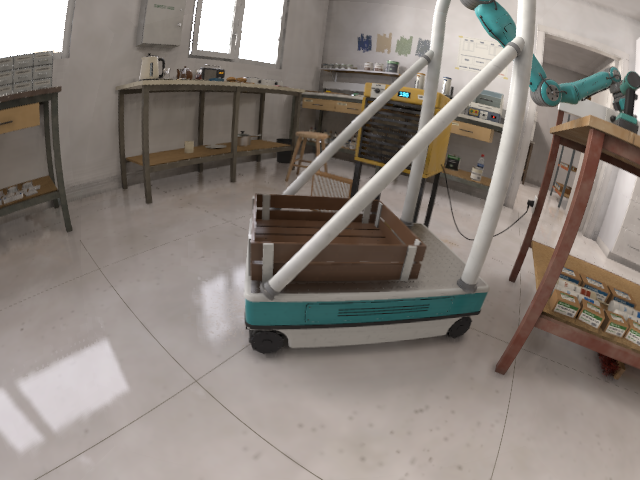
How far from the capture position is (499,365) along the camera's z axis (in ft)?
2.808

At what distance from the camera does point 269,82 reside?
270.6 centimetres

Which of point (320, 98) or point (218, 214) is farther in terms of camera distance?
point (320, 98)

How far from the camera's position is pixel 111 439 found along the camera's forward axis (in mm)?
516

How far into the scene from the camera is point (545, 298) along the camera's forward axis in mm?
717

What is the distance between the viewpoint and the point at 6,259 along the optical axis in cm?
103.2

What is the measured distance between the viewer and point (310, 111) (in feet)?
13.004

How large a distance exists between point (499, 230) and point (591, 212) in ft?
5.008

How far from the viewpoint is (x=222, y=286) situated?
1188mm

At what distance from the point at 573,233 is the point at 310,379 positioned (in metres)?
0.856

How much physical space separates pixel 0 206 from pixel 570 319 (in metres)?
2.627

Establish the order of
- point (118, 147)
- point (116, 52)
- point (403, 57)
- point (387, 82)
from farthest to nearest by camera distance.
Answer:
point (387, 82), point (403, 57), point (118, 147), point (116, 52)

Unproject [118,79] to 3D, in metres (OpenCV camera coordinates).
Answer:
(-1.604, -1.277, 1.816)

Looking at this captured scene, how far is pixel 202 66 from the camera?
2.407 meters

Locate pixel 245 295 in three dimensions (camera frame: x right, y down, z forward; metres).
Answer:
(-0.197, 0.147, 0.782)

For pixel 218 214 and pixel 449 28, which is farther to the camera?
pixel 449 28

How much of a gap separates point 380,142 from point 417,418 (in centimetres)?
122.0

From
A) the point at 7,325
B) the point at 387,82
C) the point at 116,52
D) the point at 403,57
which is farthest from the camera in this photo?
the point at 387,82

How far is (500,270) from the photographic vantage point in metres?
1.574

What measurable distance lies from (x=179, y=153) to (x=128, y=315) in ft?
5.690

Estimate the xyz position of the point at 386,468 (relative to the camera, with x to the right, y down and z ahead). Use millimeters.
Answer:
(159, 548, 575)

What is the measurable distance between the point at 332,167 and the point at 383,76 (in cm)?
135.0

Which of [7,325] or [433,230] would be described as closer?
[7,325]
